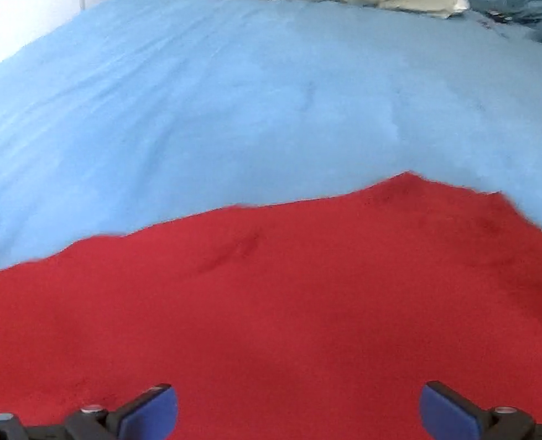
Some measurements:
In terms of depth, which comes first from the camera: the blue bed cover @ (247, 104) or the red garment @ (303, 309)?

red garment

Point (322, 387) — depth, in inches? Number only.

7.6

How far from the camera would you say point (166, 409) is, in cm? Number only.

11.7

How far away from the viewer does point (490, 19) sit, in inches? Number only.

36.9

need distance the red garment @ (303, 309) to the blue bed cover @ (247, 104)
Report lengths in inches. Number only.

10.8

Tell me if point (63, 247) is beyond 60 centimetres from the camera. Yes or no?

No

